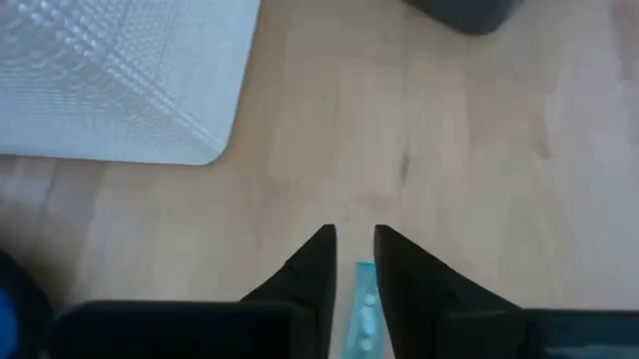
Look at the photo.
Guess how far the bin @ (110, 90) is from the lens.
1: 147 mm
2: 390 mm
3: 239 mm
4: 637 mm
1
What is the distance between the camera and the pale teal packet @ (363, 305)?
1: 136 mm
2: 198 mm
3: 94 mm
2
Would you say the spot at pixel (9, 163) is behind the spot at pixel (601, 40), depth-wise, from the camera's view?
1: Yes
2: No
1
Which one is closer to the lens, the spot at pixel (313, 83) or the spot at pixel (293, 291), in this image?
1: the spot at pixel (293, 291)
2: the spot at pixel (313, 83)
1
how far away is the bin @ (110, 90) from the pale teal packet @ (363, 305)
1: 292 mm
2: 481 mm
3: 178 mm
3
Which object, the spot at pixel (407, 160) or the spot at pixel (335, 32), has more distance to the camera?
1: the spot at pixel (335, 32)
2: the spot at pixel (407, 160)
1
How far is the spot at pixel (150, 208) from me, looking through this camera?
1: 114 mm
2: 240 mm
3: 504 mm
2
